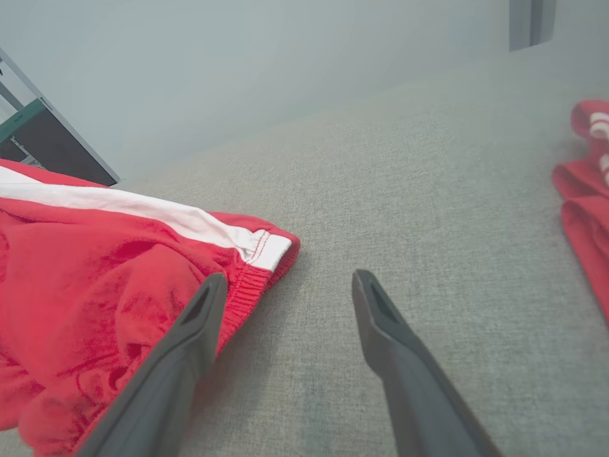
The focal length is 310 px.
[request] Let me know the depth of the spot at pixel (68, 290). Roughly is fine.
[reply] 6 inches
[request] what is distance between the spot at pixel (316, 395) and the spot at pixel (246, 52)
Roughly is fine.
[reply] 23 inches
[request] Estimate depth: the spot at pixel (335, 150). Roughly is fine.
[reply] 10 inches
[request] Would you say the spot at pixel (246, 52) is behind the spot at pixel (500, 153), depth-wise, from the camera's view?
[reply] yes
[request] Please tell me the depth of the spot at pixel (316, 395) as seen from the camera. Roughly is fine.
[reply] 5 inches
